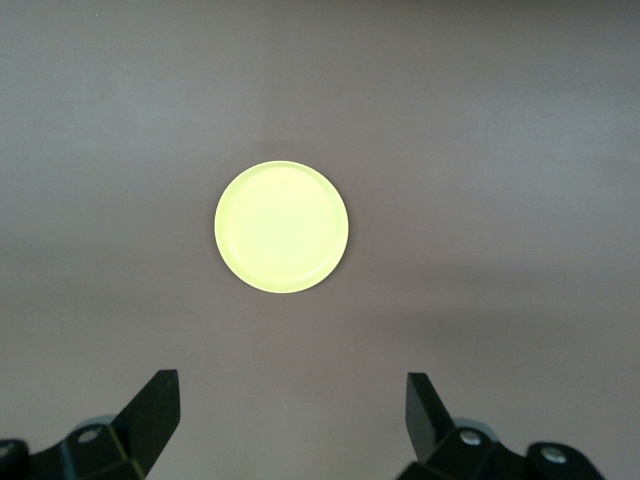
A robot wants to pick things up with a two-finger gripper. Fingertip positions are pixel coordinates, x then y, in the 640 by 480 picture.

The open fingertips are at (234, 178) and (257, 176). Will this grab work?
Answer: No

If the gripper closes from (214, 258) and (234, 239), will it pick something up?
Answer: Yes

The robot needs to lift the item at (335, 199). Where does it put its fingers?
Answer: [[239, 167], [252, 186]]

